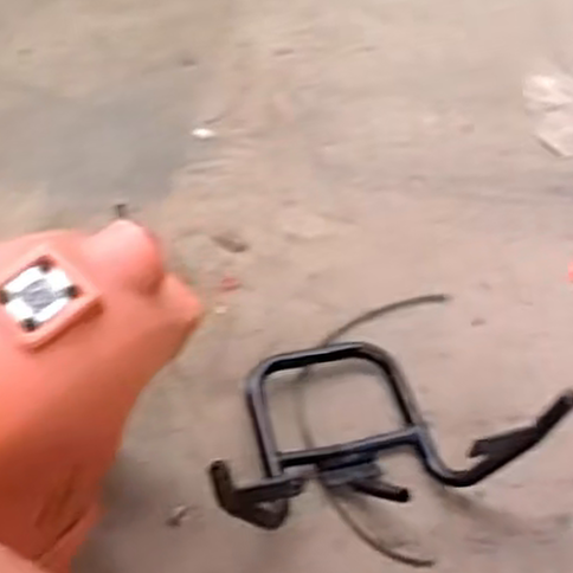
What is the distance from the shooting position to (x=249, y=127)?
1181 millimetres

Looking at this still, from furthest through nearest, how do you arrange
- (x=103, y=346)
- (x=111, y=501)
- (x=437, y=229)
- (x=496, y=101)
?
(x=496, y=101) → (x=437, y=229) → (x=111, y=501) → (x=103, y=346)

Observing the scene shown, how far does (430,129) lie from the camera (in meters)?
1.191

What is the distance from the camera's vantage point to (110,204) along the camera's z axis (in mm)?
1111

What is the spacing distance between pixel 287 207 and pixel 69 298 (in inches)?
21.37

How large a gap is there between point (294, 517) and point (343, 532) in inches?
1.98

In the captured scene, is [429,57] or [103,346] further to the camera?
[429,57]

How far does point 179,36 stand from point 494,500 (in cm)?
74.3

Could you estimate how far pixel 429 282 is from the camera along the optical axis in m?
1.062

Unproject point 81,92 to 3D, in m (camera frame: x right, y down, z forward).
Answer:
(-0.272, -0.255, 1.221)

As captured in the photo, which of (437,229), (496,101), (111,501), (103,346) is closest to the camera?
(103,346)

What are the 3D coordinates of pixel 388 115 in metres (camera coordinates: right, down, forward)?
(0.133, -0.222, 1.204)

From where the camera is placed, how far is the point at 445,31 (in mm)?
1281

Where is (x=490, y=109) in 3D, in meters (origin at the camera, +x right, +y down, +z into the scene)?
(0.266, -0.230, 1.211)

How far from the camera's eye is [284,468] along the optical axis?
0.906 m

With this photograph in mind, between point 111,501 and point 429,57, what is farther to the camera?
point 429,57

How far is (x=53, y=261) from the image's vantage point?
0.593 m

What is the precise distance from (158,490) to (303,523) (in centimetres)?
15.0

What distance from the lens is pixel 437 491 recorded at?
2.948 ft

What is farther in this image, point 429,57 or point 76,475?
point 429,57

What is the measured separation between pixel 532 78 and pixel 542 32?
9.4 cm

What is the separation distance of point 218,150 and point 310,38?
9.33 inches

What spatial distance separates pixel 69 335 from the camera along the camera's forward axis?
0.595 metres
